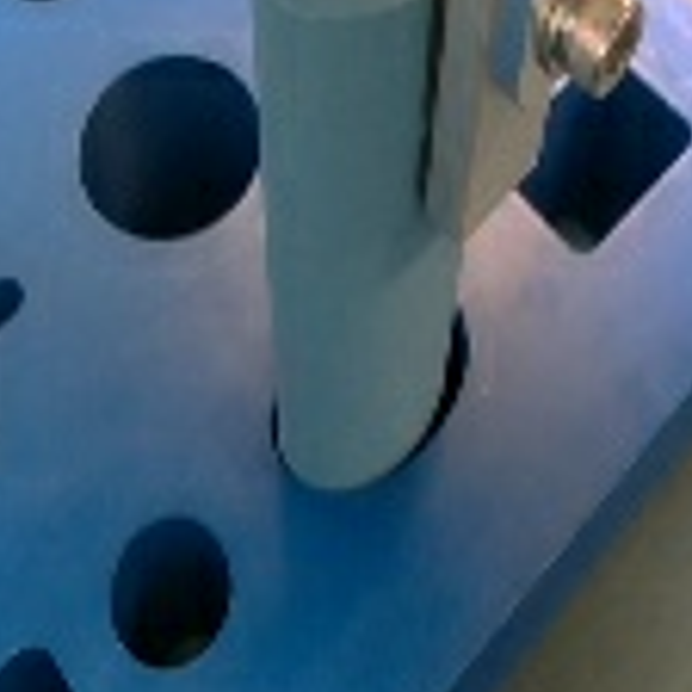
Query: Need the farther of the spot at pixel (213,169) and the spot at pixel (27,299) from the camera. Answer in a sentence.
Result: That's the spot at pixel (213,169).
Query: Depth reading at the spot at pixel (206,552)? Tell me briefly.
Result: Estimated at 0.195 m.
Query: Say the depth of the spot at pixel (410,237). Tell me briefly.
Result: Depth: 0.144 m.
